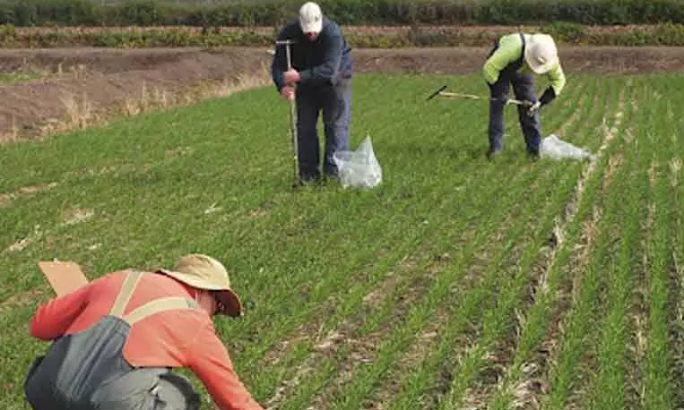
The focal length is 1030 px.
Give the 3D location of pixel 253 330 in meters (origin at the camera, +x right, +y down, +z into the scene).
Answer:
(-0.49, 0.70, 5.70)

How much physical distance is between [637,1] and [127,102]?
3069 cm

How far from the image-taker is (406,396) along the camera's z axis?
184 inches

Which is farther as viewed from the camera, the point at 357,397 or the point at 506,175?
the point at 506,175

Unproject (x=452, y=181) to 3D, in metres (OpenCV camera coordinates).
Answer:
(1.08, -0.23, 10.21)

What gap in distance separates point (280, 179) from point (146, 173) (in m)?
1.48

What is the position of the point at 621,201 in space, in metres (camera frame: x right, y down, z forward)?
(2.49, -0.03, 9.29)

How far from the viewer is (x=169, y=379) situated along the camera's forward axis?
12.0 ft

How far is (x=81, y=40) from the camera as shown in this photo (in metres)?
45.4

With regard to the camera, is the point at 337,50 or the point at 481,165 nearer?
the point at 337,50

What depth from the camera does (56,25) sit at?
51.4 metres

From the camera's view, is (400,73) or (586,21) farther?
(586,21)

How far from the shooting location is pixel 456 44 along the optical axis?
138 feet

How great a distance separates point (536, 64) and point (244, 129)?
16.5 feet

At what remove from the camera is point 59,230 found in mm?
8115

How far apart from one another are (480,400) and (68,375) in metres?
2.09

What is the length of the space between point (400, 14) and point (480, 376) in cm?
4471

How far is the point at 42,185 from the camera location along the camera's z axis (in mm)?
10353

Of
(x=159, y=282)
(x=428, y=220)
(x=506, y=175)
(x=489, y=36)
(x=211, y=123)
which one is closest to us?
(x=159, y=282)

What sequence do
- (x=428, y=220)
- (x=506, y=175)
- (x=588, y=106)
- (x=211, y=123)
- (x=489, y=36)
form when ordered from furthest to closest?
(x=489, y=36)
(x=588, y=106)
(x=211, y=123)
(x=506, y=175)
(x=428, y=220)

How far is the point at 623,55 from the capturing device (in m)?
35.5

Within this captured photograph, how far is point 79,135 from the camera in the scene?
14016mm

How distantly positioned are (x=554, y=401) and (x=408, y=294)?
1.96 meters
